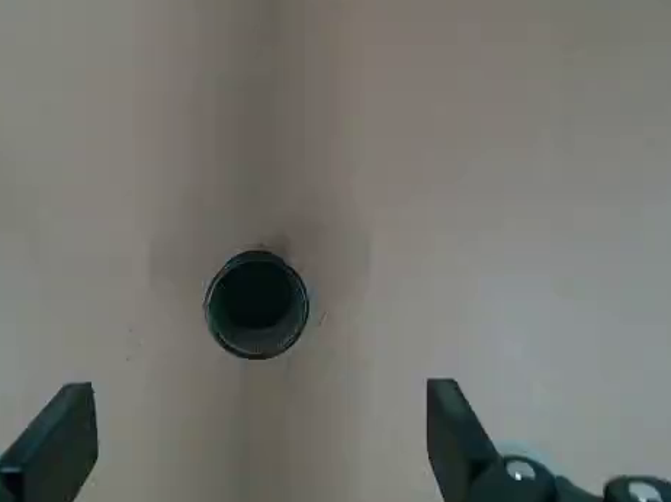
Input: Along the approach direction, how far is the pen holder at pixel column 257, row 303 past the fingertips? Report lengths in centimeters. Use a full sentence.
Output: The approach depth from the fingertips to the pen holder is about 38.8 centimetres.
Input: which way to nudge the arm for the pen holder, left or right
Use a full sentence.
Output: For alignment with the pen holder, the direction of travel is left.
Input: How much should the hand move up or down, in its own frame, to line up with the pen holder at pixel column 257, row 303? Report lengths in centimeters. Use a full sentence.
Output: The up/down offset of the pen holder at pixel column 257, row 303 from the tool axis, in the gripper frame, is 10.6 centimetres down.
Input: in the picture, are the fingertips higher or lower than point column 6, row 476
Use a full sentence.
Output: In the picture, the fingertips appear higher than point column 6, row 476.
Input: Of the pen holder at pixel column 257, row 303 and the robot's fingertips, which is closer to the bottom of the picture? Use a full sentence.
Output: The robot's fingertips are closer to the bottom edge than the pen holder at pixel column 257, row 303.
